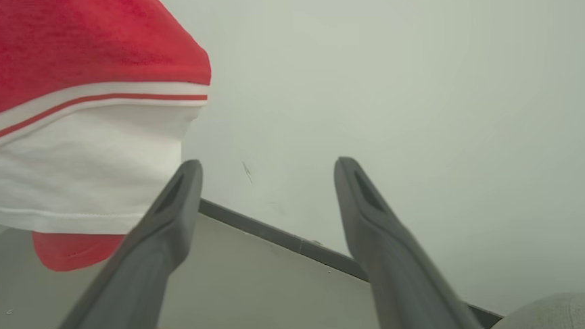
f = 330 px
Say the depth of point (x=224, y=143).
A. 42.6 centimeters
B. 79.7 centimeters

B

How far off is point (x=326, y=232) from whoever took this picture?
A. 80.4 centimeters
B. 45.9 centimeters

A

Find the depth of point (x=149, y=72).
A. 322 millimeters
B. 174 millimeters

B

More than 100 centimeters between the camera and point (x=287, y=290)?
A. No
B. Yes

A

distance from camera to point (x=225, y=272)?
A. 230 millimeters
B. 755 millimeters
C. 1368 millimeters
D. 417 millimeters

B

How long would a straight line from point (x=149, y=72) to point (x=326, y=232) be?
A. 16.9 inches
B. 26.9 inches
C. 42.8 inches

B

